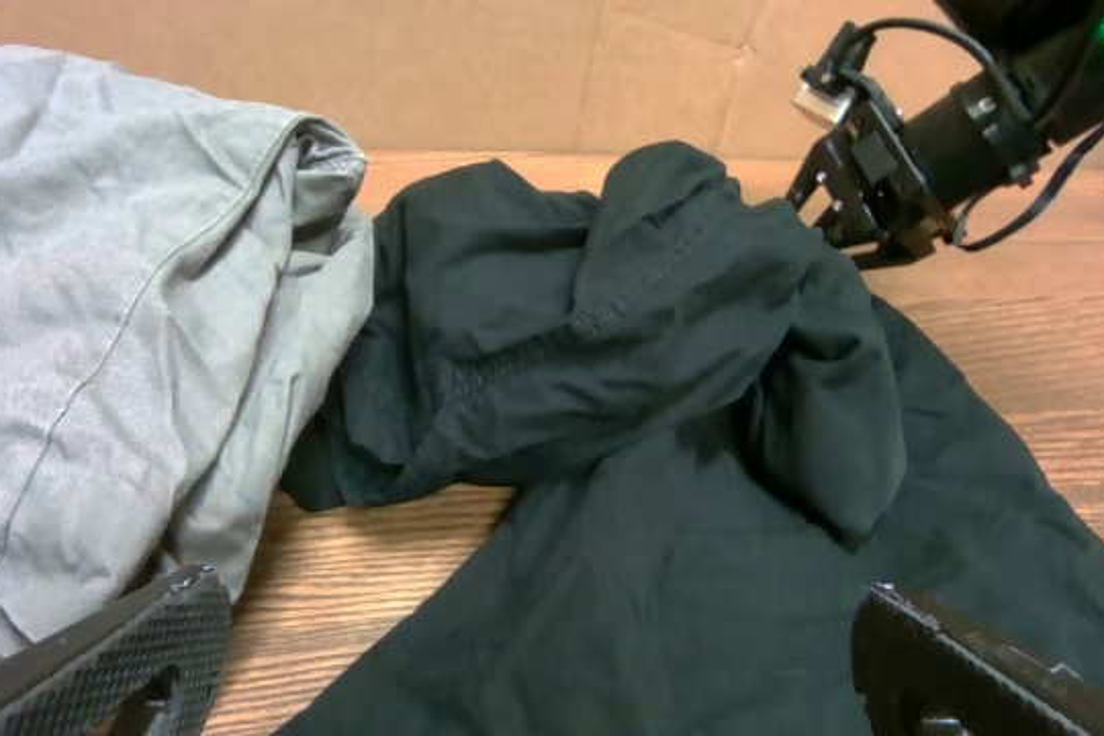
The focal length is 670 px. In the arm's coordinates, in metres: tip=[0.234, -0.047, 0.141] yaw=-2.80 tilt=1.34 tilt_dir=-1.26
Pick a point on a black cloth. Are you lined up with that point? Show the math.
Black cloth: pixel (632, 356)
Spot straight below the gripper: below the image
Gap right in the image ≈ 0.043 m
Gap up in the image ≈ 0.150 m
Image right, in the arm's axes = (cos(yaw), sin(yaw)) = (cos(-2.80), sin(-2.80)) = (-0.942, -0.335)
Image up, in the arm's axes = (-sin(yaw), cos(yaw)) = (0.335, -0.942)
Move = gap right × image right + gap up × image up = 0.043 × (-0.942, -0.335) + 0.150 × (0.335, -0.942) = (0.010, -0.156) m
New position = tip + move = (0.234, -0.047) + (0.010, -0.156) = (0.244, -0.203) m
Distance to move = √(0.010² + (-0.156)²) = 0.156 m
Lined up (within 0.02 m)? 0.156 ≥ 0.02, so no
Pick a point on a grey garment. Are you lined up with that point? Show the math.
Grey garment: pixel (131, 232)
Spot straight below the gripper: below the image
Gap right in the image ≈ -0.128 m
Gap up in the image ≈ 0.135 m
Image right, in the arm's axes = (cos(yaw), sin(yaw)) = (cos(-2.80), sin(-2.80)) = (-0.942, -0.335)
Image up, in the arm's axes = (-sin(yaw), cos(yaw)) = (0.335, -0.942)
Move = gap right × image right + gap up × image up = -0.128 × (-0.942, -0.335) + 0.135 × (0.335, -0.942) = (0.166, -0.084) m
New position = tip + move = (0.234, -0.047) + (0.166, -0.084) = (0.400, -0.131) m
Distance to move = √(0.166² + (-0.084)²) = 0.186 m
Lined up (within 0.02 m)? 0.186 ≥ 0.02, so no
